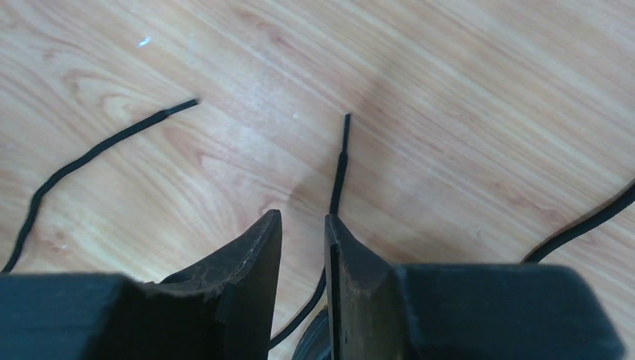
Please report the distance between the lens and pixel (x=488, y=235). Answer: ~0.151 m.
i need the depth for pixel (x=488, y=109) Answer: ~0.134 m.
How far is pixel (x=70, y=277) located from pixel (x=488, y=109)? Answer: ~0.146 m.
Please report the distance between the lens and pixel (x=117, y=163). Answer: ~0.169 m.
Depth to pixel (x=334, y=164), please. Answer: ~0.152 m.
